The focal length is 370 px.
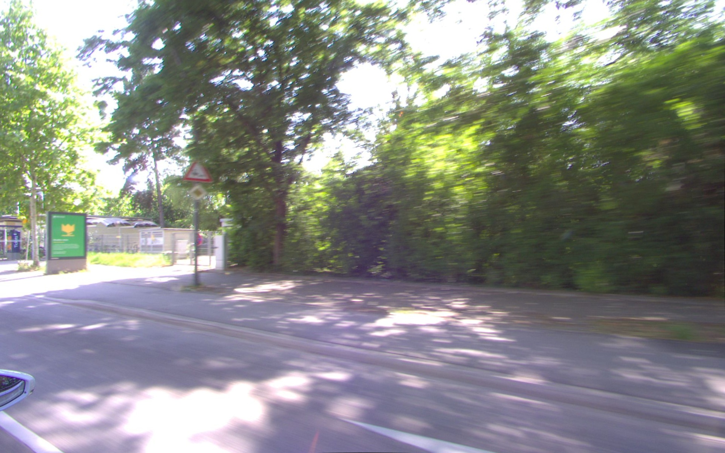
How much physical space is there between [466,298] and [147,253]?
1836 cm

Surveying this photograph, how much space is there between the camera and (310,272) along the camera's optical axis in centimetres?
1351

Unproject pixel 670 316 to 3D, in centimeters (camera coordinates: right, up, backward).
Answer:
(539, -141, -650)

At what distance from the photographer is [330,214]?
491 inches

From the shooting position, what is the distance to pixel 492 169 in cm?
990

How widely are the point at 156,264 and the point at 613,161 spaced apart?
19.1 meters

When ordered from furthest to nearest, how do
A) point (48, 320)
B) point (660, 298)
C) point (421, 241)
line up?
point (421, 241)
point (660, 298)
point (48, 320)

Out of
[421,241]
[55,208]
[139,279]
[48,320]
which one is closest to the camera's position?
[48,320]

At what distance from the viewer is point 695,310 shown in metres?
7.00

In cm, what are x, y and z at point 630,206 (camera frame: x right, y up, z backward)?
(576, 56, -798)

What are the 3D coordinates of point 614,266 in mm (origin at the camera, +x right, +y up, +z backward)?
(5650, -722, -8336)

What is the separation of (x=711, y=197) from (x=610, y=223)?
4.58 metres

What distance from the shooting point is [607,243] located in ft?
28.1

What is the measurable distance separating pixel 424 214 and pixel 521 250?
2.73m

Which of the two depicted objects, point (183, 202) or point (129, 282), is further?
point (183, 202)

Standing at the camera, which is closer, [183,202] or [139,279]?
[139,279]

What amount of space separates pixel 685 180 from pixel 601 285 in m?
3.57

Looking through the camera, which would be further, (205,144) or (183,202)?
(183,202)

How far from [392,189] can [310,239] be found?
391 cm

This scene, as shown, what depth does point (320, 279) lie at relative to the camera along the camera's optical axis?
12434mm

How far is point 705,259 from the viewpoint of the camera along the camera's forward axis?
766cm

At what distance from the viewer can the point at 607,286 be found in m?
8.44

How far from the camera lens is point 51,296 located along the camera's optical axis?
10171 millimetres
